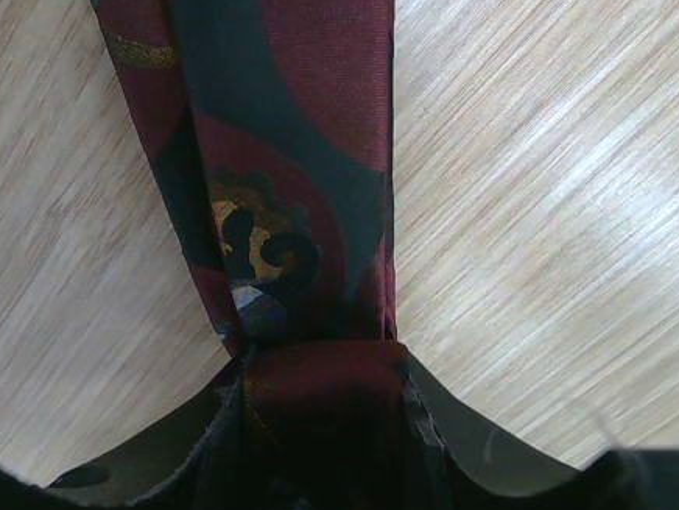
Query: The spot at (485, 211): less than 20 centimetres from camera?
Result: Yes
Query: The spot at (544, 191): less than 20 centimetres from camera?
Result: Yes
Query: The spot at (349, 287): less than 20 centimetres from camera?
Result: Yes
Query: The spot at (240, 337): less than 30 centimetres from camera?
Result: Yes
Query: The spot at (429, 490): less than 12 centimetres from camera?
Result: Yes
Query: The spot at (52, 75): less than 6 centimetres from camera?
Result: No
